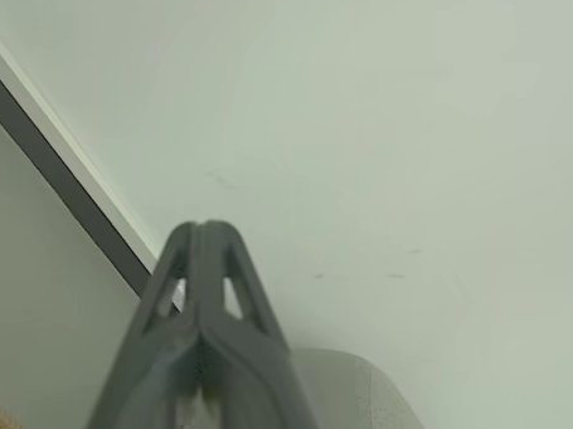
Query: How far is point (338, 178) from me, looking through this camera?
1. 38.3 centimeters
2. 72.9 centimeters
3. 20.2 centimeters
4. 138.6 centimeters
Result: 2
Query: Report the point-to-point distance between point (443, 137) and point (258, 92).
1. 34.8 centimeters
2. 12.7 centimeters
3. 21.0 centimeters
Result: 3
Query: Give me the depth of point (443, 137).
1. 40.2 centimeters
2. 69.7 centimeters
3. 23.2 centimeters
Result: 2
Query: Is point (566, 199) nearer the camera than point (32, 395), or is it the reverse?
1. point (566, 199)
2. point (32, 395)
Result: 2
